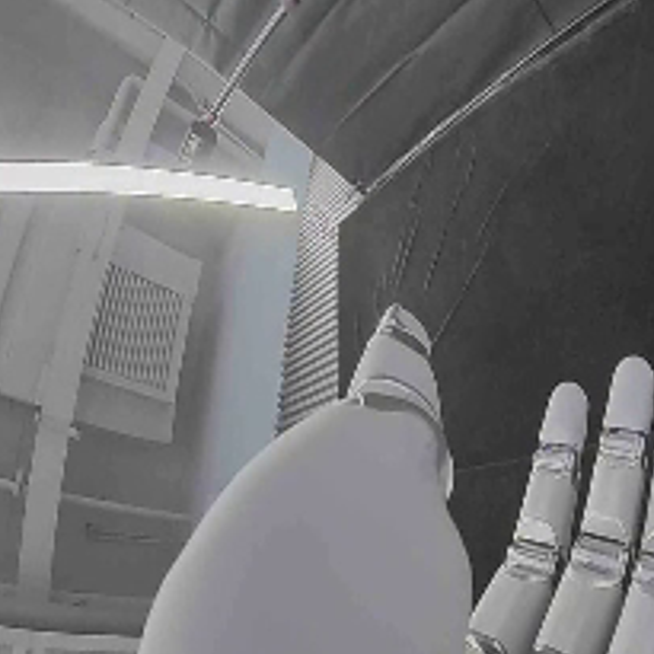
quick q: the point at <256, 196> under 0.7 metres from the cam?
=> no
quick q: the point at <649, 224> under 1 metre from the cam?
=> yes
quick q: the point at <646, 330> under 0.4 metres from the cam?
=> no
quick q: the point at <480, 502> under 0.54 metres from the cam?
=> no
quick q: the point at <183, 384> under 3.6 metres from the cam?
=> yes
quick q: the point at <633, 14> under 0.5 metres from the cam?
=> no
